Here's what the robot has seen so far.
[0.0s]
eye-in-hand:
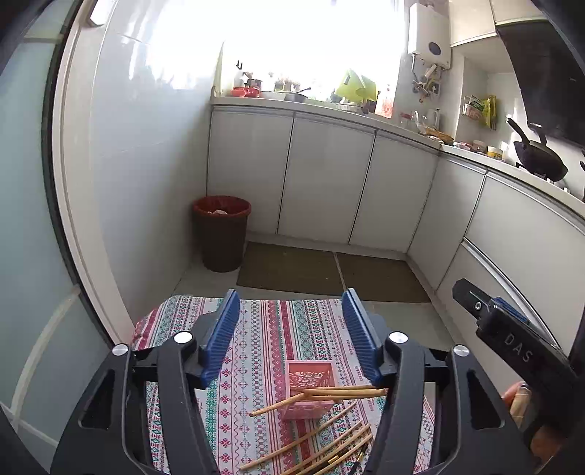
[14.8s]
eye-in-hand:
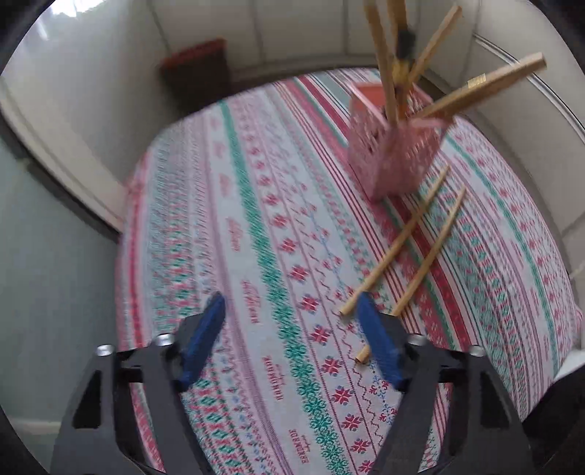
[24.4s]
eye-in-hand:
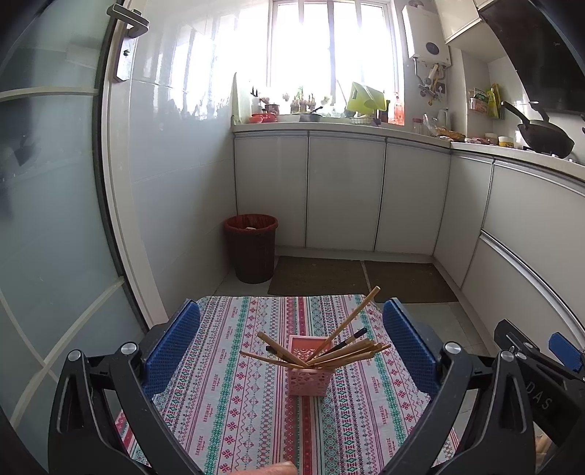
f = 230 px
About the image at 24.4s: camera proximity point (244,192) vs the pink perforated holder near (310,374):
the pink perforated holder near (310,374)
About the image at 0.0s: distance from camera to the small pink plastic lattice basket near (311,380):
312 millimetres
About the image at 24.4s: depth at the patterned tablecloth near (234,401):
318 millimetres
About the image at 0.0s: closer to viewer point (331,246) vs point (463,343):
point (463,343)
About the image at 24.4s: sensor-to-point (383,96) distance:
1184 millimetres
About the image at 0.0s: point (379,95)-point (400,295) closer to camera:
point (400,295)
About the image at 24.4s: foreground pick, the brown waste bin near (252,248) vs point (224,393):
point (224,393)
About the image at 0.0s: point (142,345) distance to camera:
348 millimetres
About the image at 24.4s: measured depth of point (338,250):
1283 millimetres
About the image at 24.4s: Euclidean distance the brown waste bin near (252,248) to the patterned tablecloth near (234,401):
757 millimetres
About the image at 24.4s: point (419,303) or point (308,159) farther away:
point (308,159)
